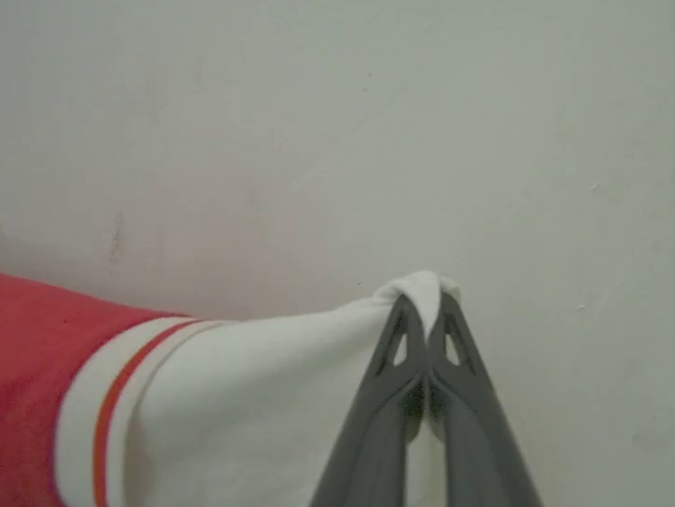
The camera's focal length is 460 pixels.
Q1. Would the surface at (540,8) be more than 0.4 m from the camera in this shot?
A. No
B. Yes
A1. A. No

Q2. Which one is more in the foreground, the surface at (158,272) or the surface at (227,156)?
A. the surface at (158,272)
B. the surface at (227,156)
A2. B. the surface at (227,156)

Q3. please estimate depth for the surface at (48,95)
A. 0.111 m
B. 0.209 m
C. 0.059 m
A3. B. 0.209 m

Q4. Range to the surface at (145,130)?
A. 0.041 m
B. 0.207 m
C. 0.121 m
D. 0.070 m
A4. B. 0.207 m

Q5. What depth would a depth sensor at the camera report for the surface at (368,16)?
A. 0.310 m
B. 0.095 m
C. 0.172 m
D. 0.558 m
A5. C. 0.172 m

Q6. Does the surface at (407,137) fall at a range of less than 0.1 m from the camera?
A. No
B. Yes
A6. A. No

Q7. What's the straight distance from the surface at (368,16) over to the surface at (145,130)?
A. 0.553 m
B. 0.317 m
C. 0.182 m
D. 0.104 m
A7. D. 0.104 m

